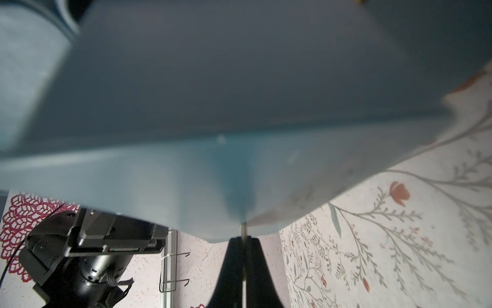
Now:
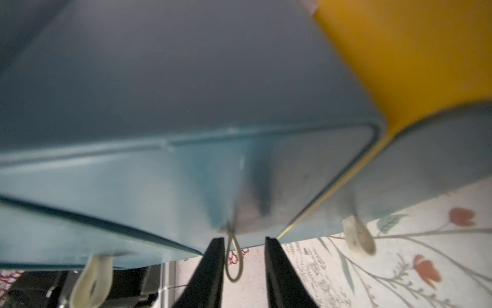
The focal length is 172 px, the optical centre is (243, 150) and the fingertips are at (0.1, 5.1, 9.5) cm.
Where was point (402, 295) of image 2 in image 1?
[379, 222]
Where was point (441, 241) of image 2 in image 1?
[412, 163]
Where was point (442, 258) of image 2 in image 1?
[411, 178]
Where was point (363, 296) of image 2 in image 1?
[348, 235]
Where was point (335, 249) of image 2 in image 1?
[327, 202]
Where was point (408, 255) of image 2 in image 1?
[385, 186]
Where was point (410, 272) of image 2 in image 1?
[387, 200]
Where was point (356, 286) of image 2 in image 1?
[342, 229]
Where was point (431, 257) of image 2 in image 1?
[403, 181]
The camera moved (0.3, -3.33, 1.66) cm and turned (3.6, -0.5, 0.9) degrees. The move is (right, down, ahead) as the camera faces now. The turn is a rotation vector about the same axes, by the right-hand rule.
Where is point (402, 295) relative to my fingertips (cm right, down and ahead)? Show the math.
Match in image 1: (379, 222)
Lens distortion: small
With the camera's turn undone = (379, 222) rotated by (-3.6, 0.5, -0.9) degrees = (387, 233)
Shift in y = 233 - 295 = -62 px
Pixels from centre = 233 - 150 = 83 px
Depth = (focal length * move down - pixels from centre * move ahead) / shift = (172 * (-3.33) - 83 * 1.66) / (-62) = (-572.76 - 137.78) / (-62) = -710.54 / (-62) = 11.5 cm
Right of the camera ≈ 10.6 cm
Down from the camera ≈ 9.0 cm
From the fingertips = (right, down, depth) - fingertips = (10.6, 9.0, 11.5) - (0.1, 5.1, 9.5) = (10.5, 3.9, 2.0) cm
Between the fingers? no
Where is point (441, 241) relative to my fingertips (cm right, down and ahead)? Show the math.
Match in image 1: (412, 163)
Lens distortion: small
With the camera's turn undone = (412, 163) rotated by (-3.6, 0.5, -0.9) degrees = (416, 171)
Shift in y = 171 - 241 = -70 px
Pixels from centre = 171 - 150 = 21 px
Depth = (focal length * move down - pixels from centre * move ahead) / shift = (172 * (-3.33) - 21 * 1.66) / (-70) = (-572.76 - 34.86) / (-70) = -607.62 / (-70) = 8.7 cm
Right of the camera ≈ 10.0 cm
Down from the camera ≈ 4.3 cm
From the fingertips = (right, down, depth) - fingertips = (10.0, 4.3, 8.7) - (0.1, 5.1, 9.5) = (9.9, -0.8, -0.8) cm
Between the fingers? no
